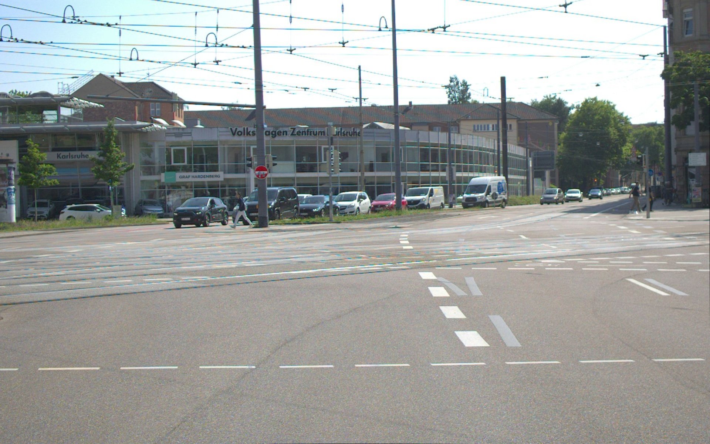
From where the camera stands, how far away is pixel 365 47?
113 feet

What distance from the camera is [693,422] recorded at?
8635 millimetres

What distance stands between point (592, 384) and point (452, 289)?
9.47 meters

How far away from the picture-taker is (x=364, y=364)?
11765 millimetres

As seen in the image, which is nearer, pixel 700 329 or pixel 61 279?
pixel 700 329

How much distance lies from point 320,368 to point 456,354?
1.71 m

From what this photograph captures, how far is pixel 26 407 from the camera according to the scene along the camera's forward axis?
920 cm

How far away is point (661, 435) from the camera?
8.16m

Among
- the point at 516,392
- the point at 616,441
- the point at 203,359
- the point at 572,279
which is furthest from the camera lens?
the point at 572,279

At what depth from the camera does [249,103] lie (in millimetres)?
56120

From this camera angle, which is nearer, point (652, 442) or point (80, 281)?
point (652, 442)

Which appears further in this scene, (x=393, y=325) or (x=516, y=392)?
(x=393, y=325)

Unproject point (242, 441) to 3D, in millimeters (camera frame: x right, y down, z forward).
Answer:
(-694, 1403, 8008)

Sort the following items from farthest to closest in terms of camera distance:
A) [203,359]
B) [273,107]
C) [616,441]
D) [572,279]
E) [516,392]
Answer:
[273,107] > [572,279] > [203,359] > [516,392] > [616,441]

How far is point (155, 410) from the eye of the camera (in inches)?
358

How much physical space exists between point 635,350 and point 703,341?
3.73 feet

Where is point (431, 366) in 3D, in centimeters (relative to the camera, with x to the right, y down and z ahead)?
(73, 136, 1167)

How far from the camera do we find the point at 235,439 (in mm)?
8061

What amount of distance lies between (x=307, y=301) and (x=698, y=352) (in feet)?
22.1

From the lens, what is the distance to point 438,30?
31.9 metres

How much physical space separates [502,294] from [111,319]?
20.7ft

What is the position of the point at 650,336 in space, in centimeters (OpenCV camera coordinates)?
(328, 130, 1398)

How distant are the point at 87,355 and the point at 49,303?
581cm
